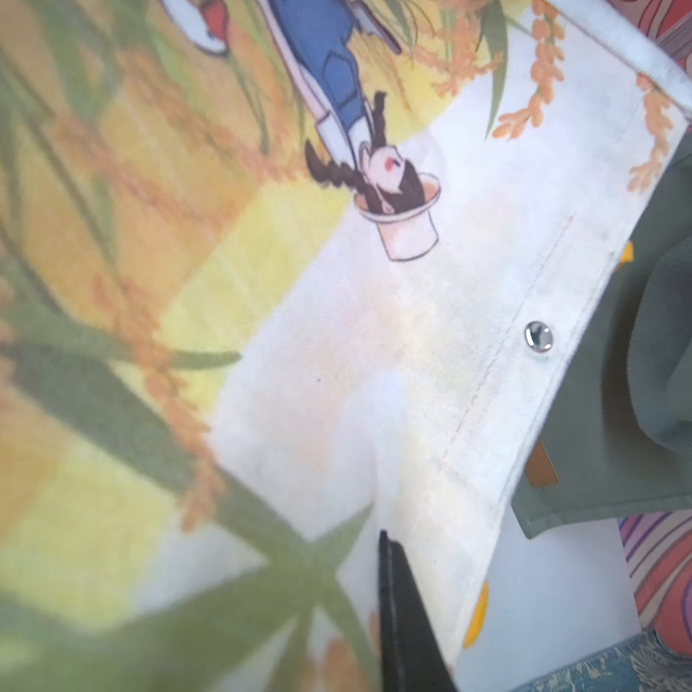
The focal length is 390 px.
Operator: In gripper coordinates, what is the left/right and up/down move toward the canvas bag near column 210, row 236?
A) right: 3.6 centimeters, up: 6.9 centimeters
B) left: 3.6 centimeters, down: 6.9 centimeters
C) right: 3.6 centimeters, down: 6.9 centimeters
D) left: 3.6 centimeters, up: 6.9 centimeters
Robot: D)
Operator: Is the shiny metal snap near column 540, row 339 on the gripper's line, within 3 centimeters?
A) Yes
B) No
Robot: B)
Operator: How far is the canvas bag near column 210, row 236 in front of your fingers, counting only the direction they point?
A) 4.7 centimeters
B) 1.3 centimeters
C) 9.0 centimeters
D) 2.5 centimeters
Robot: D)
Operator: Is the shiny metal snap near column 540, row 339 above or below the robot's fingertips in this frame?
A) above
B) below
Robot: A)
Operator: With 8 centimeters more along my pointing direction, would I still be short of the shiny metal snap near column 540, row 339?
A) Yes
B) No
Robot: B)
